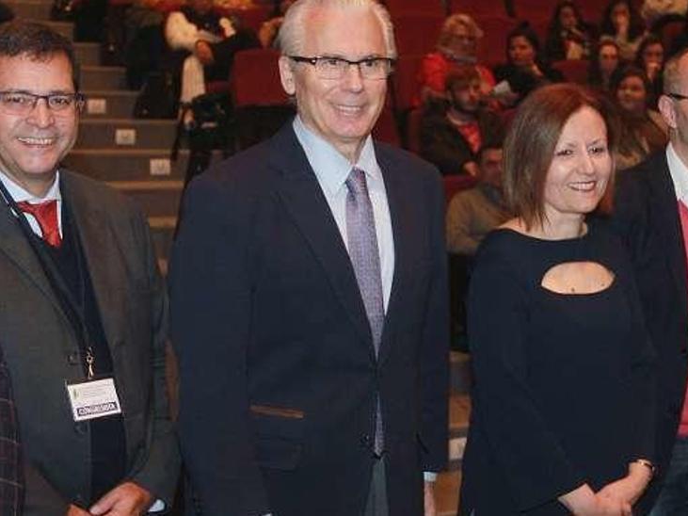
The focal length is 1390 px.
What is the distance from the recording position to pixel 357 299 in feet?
8.11

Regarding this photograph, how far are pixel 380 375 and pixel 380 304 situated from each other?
129 millimetres

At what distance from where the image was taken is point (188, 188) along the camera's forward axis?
2.41 metres

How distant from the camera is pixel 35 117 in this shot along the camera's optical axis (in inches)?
98.5

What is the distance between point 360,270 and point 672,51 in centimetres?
794

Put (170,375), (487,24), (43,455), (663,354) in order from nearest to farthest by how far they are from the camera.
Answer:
(43,455), (663,354), (170,375), (487,24)

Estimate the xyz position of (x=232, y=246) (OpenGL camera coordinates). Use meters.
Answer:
(-0.19, 0.02, -2.41)

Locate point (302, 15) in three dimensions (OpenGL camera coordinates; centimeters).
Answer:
(-8, 44, -254)

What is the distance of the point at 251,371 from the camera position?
98.0 inches

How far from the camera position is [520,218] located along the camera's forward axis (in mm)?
2830

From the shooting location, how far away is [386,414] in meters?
2.53

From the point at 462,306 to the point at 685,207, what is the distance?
2812 millimetres

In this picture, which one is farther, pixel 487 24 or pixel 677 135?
pixel 487 24

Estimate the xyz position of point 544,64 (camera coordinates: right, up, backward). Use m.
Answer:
(1.37, 1.32, -9.57)

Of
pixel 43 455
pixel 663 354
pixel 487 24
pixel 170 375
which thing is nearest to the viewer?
pixel 43 455

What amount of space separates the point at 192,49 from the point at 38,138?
18.5ft

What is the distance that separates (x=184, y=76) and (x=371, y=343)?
5.76 metres

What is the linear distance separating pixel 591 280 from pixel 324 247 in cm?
62

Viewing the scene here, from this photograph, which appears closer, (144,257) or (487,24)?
(144,257)

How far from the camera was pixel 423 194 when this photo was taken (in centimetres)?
267

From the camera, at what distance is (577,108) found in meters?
2.77

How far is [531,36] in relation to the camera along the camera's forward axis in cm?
943

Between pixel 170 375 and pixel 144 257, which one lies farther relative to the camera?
pixel 170 375
